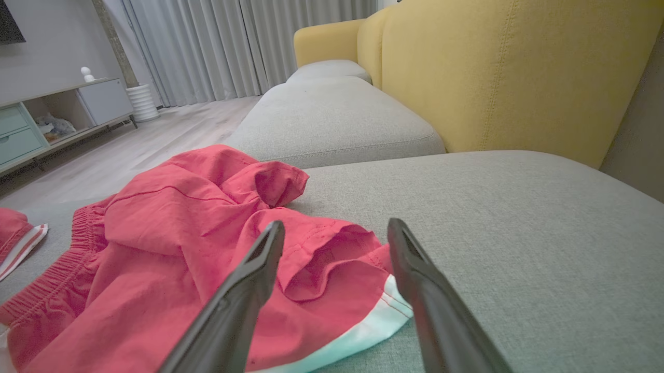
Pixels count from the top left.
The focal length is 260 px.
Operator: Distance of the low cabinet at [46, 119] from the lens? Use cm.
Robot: 187.2 cm
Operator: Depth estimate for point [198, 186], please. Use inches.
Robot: 8.9 in
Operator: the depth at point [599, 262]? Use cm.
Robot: 18.7 cm
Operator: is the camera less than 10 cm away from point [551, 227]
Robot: no
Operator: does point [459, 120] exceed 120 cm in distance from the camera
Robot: no
